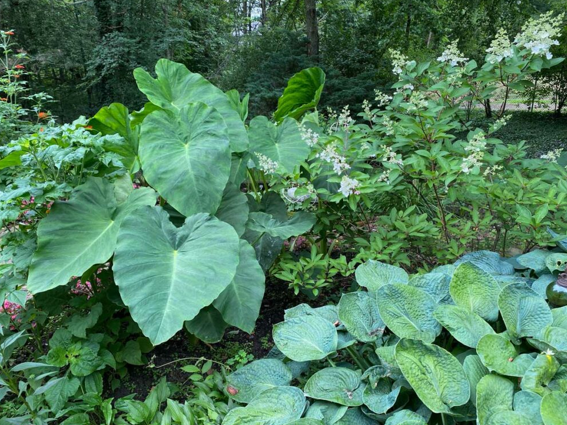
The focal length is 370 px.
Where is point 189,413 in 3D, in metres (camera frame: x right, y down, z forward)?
(-0.33, 0.71, 1.31)

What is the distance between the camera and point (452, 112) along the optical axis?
161cm

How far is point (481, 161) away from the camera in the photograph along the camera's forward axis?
1.68m

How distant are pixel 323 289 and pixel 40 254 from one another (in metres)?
1.36

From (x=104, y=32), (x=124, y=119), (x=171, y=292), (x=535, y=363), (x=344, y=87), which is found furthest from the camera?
(x=104, y=32)

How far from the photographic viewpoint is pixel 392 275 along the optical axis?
141cm

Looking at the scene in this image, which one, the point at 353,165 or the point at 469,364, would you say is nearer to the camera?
the point at 469,364

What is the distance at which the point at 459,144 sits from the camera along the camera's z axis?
164 centimetres

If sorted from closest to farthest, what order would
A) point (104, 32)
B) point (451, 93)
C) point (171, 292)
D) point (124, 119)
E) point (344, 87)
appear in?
point (171, 292), point (451, 93), point (124, 119), point (344, 87), point (104, 32)

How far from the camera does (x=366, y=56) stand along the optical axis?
5821mm

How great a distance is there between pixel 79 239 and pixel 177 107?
2.81 feet

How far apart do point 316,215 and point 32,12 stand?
263 inches

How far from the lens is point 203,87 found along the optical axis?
6.43ft

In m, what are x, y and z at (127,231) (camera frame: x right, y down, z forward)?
(-0.55, 0.07, 1.30)

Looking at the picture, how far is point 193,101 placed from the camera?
1.95 meters

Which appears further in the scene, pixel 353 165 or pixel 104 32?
pixel 104 32

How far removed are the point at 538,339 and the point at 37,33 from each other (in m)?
7.69

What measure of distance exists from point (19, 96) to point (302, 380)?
5218 mm

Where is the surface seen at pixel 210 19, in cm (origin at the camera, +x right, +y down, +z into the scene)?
(-164, -436, 840)

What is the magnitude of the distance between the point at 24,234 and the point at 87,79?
609cm

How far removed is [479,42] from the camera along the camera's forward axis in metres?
5.92

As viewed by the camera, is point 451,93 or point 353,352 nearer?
point 353,352

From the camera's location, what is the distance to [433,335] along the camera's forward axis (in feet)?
3.74
